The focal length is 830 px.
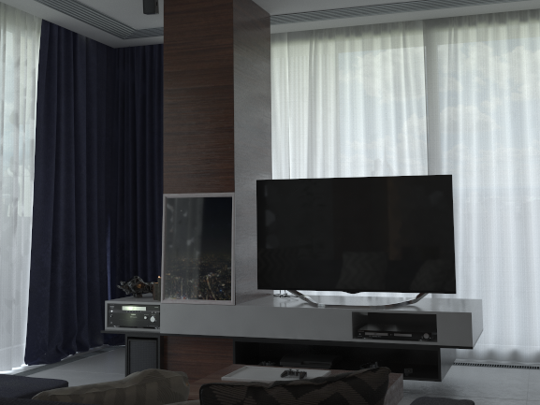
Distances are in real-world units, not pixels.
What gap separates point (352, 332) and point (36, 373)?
223 cm

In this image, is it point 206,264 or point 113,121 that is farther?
point 113,121

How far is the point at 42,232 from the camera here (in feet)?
20.0

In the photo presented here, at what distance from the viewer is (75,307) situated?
6.45m

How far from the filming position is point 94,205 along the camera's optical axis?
6776mm

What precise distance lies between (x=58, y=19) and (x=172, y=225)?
6.35 ft

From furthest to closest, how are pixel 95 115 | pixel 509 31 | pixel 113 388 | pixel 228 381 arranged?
1. pixel 95 115
2. pixel 509 31
3. pixel 228 381
4. pixel 113 388

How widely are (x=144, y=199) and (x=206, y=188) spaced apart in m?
1.85

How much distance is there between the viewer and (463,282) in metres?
6.25

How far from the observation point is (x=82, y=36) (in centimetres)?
664

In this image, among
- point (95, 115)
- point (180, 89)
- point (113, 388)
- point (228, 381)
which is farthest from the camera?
point (95, 115)

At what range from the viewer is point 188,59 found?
5.37 meters

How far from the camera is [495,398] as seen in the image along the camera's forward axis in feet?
16.1

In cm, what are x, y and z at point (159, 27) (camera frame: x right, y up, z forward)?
(-86, 137, 636)

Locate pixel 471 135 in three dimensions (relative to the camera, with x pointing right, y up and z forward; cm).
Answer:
(151, 51, 628)

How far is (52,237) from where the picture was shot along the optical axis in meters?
6.29

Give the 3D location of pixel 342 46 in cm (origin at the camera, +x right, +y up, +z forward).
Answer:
(58, 125, 657)

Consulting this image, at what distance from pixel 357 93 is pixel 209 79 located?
167 centimetres

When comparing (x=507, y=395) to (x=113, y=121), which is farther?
(x=113, y=121)

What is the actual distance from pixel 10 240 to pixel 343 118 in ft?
8.90

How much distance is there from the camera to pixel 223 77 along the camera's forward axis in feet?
17.4

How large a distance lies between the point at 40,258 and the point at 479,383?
10.4 feet

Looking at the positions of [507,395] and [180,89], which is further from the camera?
[180,89]
